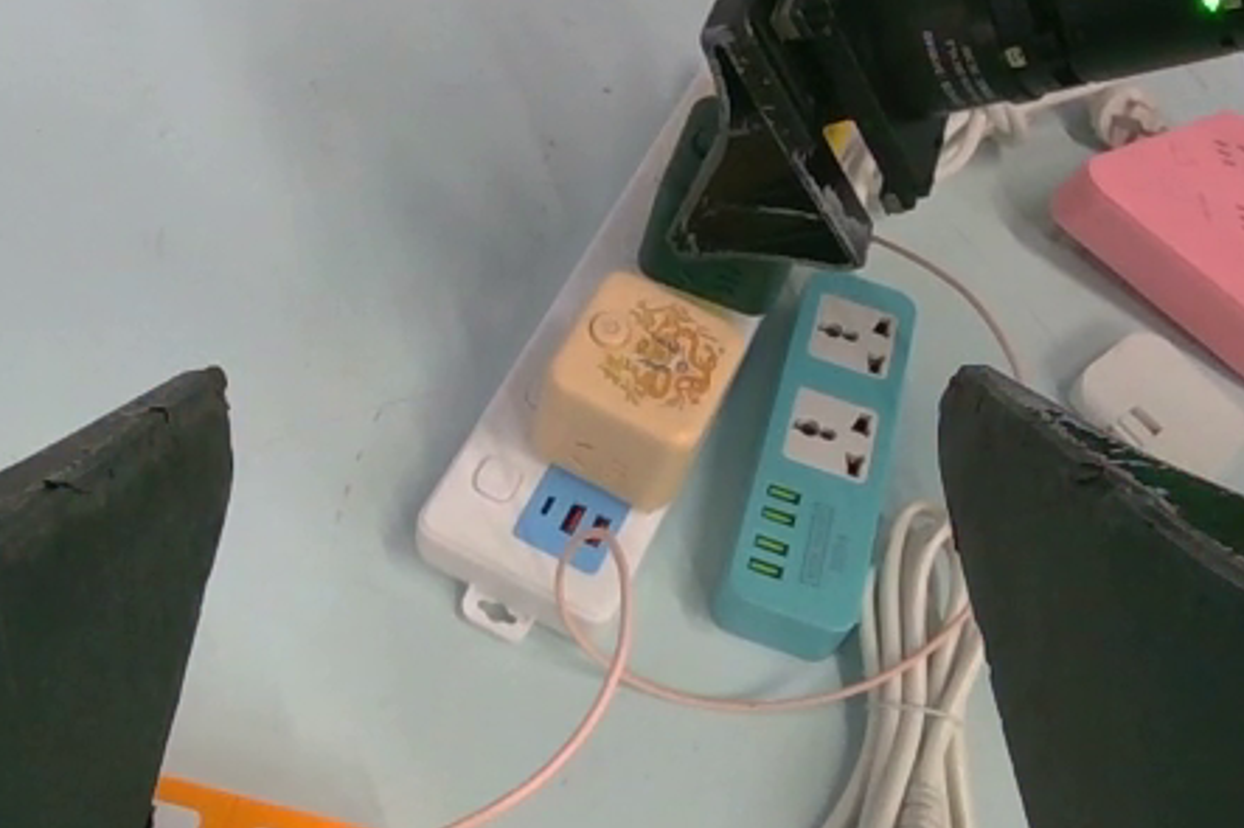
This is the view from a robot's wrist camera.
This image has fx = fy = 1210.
Of the two upright gridlines in a rule-of-thirds overlay, which one, right or left, is closer to the teal power strip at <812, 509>?
(a) right
(b) left
=> a
If the pink triangular socket block at <1169, 206> had been mistakenly moved to exactly where the teal power strip is, which way would it need to go back in the image, right or left?
(a) left
(b) right
=> b
Sorting by position in the frame with the highest in the image listed first, which of the teal power strip or the pink triangular socket block at <1169, 206> comes first?
(a) the pink triangular socket block
(b) the teal power strip
=> a
The gripper is over the pink triangular socket block at <1169, 206> and must go to the beige cube at <641, 374>. Which way across the image should it move, left or right?
(a) right
(b) left
=> b
